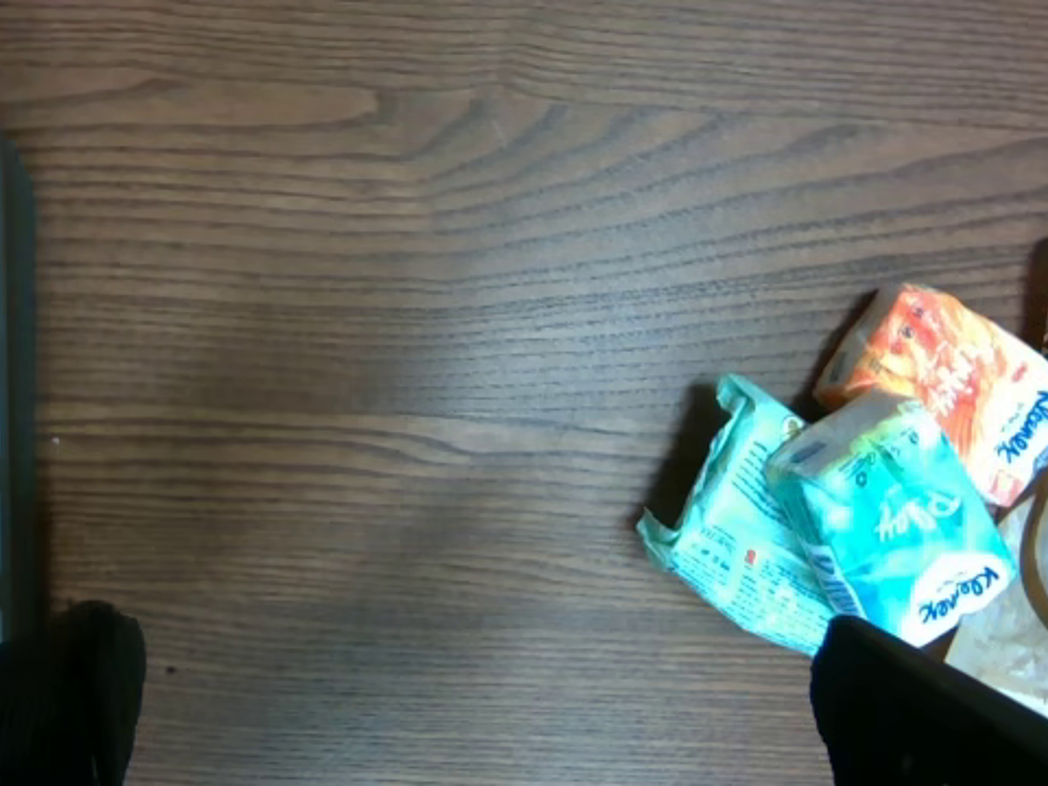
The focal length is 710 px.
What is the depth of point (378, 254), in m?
0.267
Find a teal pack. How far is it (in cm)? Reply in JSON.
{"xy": [870, 479], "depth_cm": 21.9}
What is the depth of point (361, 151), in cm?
26.7
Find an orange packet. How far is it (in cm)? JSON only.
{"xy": [922, 350], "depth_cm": 25.1}
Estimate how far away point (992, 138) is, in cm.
27.8
